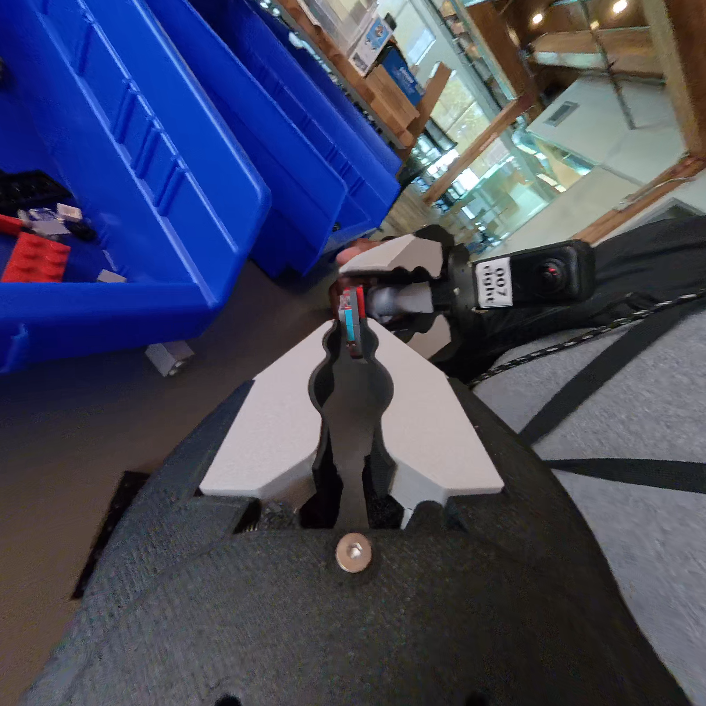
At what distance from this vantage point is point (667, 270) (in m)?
0.235

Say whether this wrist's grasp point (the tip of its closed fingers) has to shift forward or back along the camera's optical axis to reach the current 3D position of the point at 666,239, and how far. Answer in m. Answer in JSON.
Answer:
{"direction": "forward", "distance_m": 0.104}

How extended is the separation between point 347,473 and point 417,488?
0.145 meters

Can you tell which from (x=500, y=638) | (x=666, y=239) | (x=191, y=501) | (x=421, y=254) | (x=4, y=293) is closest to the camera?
(x=500, y=638)

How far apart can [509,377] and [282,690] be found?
295mm

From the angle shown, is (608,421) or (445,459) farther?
(608,421)

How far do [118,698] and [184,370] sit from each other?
0.144 metres

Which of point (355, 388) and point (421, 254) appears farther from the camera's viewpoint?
point (355, 388)

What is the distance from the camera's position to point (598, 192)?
3806 mm

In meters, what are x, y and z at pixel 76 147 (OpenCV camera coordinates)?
(-0.151, -0.112, 0.162)

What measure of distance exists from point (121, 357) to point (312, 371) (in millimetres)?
110

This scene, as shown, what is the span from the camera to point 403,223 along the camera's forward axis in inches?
179.52

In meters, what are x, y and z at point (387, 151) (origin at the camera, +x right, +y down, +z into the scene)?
(0.063, -0.363, 0.534)

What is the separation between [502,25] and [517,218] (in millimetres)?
2835

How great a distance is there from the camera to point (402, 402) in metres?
0.086

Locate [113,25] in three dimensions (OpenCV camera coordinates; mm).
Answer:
(-109, -150, 135)

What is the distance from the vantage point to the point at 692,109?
8.941 ft

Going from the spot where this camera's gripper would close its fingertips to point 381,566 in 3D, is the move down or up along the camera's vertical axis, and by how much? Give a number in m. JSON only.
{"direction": "down", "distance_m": 0.051}

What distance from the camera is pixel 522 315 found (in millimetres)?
315

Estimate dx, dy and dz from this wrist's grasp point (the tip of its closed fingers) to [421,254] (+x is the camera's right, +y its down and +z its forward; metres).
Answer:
(0.045, -0.049, 0.042)

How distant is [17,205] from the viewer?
0.141 m

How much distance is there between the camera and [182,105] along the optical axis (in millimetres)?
123

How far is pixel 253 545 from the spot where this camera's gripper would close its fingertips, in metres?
0.114

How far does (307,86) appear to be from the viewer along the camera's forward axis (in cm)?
34.5

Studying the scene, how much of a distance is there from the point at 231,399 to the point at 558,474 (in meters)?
0.241

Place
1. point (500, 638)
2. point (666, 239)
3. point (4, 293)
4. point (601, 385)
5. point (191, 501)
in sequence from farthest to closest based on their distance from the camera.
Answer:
point (666, 239), point (601, 385), point (4, 293), point (191, 501), point (500, 638)

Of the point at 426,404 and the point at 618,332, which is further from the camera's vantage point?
the point at 618,332
